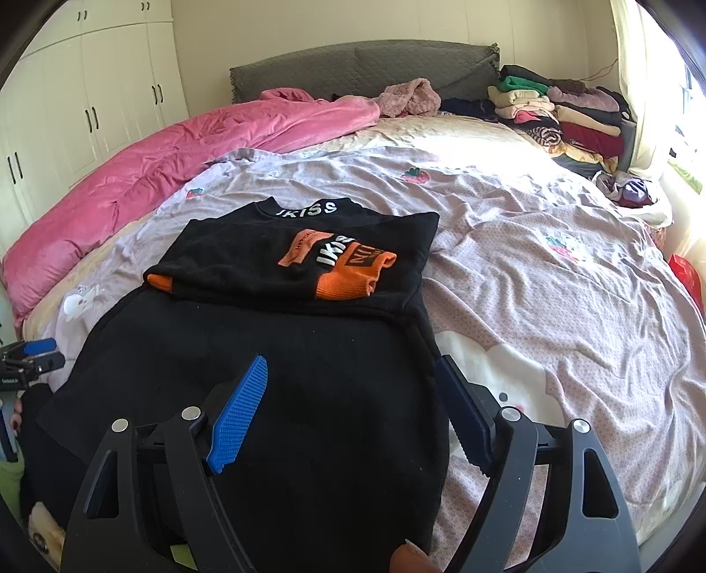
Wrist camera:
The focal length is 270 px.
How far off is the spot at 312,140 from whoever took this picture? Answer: About 89.0 centimetres.
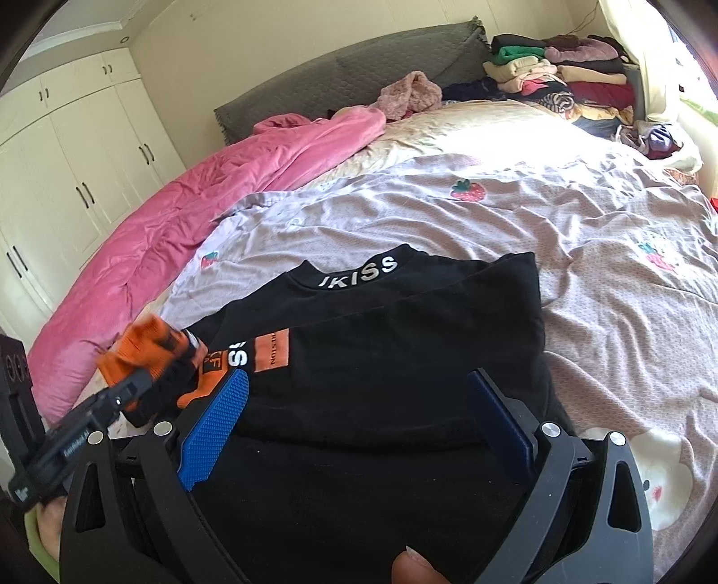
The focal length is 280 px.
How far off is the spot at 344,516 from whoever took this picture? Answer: About 13.6 centimetres.
